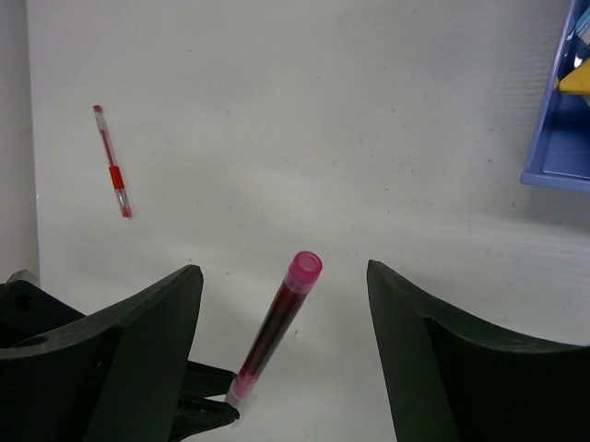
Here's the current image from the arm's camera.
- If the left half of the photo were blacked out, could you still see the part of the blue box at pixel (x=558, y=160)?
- Yes
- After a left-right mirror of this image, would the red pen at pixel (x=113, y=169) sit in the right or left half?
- Right
